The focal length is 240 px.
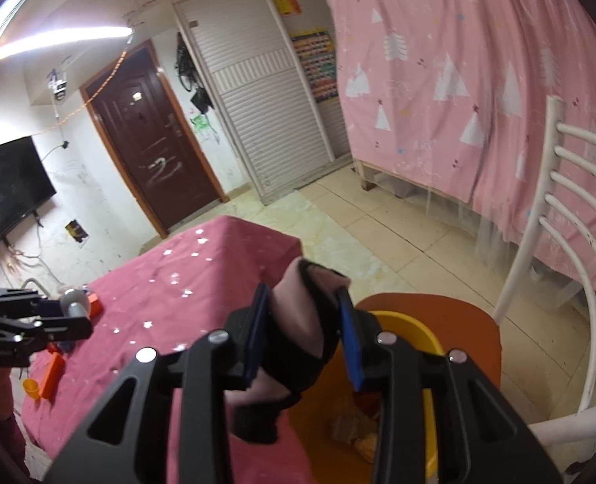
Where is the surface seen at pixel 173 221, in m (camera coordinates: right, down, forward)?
(-1.412, -0.223, 2.467)

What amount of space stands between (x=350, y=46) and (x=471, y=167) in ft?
3.192

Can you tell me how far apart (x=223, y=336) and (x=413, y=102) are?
1235 millimetres

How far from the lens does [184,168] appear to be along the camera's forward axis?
7.400ft

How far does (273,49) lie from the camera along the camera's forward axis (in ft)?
4.808

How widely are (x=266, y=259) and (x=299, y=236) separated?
3.857ft

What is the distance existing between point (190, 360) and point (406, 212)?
4.876 ft

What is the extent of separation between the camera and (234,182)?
99.26 inches

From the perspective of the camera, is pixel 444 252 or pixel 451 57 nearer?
pixel 451 57

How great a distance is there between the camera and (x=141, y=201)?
85.59 inches

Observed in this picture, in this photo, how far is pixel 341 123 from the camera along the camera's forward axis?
6.591 feet

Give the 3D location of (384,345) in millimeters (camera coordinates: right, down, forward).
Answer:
(29, 35, 72)

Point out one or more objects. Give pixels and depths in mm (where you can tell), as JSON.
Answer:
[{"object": "yellow bin", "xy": [430, 419]}, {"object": "limp black-and-pink rag", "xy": [294, 341], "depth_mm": 95}]

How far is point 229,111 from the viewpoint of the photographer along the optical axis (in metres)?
1.605

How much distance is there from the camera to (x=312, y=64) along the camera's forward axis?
1656 millimetres

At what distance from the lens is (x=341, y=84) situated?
128.8cm

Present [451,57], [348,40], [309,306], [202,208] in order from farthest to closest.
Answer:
[202,208], [348,40], [451,57], [309,306]

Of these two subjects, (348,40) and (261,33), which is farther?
(261,33)
